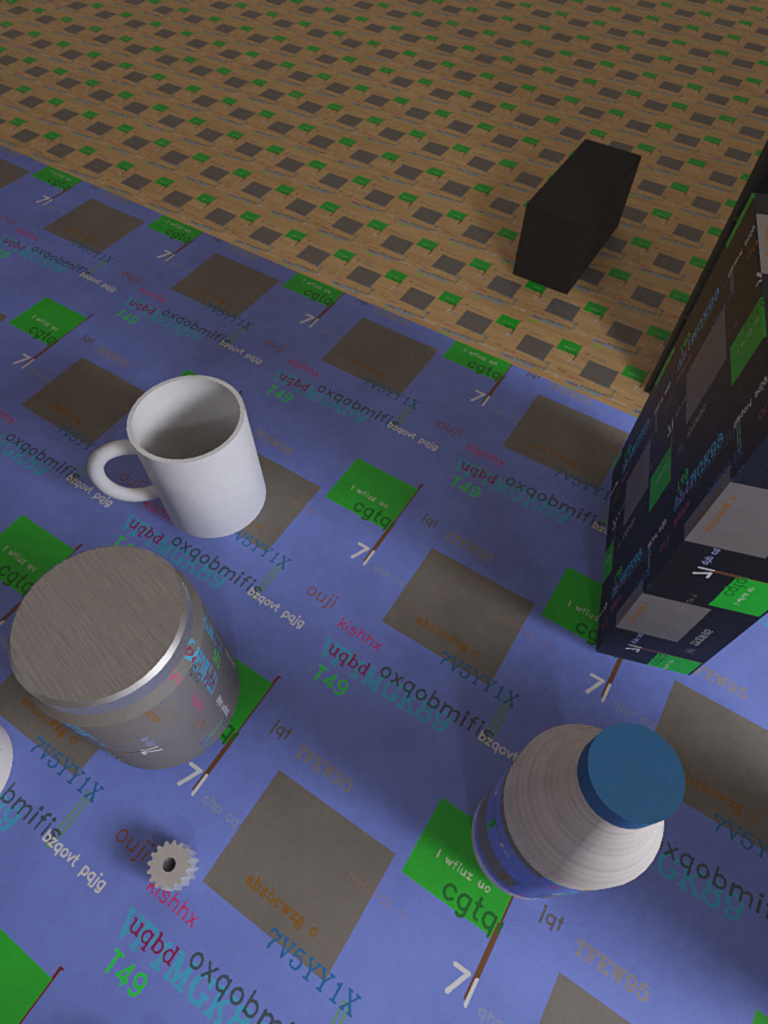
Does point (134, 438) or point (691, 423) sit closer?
point (691, 423)

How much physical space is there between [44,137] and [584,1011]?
2.835 meters

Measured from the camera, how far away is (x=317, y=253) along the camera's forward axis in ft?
6.242

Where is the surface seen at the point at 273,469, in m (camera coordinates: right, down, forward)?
(-0.086, -0.033, 0.495)

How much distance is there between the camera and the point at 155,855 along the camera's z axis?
335mm

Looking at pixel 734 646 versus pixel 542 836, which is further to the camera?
pixel 734 646

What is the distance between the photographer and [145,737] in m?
0.316

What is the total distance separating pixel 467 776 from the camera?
0.373 m

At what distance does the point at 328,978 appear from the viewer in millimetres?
320

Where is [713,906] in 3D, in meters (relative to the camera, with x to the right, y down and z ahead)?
(0.176, 0.211, 0.338)

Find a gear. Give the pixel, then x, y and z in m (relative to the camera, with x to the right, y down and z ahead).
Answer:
(165,863), at (-0.116, 0.187, 0.337)

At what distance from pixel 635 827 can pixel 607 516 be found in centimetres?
30.4

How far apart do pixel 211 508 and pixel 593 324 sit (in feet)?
5.130

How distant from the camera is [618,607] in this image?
383 mm

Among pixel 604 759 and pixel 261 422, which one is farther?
pixel 261 422

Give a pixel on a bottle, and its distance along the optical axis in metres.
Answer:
(578,810), 0.215 metres

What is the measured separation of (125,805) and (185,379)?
0.870 feet

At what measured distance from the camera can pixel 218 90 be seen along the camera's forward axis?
246.1 centimetres

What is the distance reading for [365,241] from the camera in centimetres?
193.6
